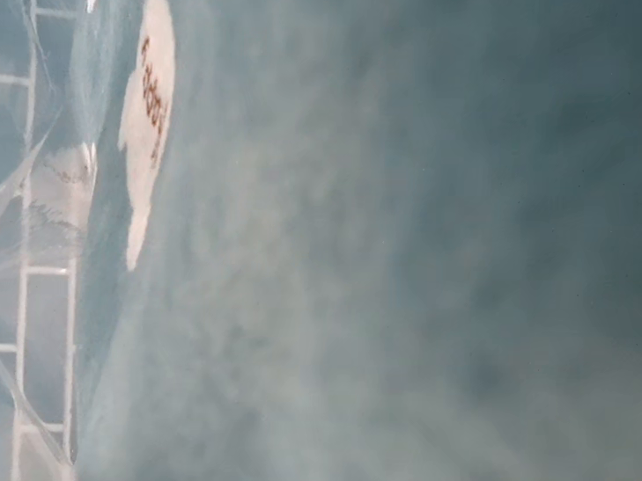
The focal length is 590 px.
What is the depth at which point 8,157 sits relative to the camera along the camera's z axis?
0.468 meters

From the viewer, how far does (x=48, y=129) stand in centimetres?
48.9

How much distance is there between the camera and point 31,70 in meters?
0.486

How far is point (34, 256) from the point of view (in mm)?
470

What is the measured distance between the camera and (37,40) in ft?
1.614
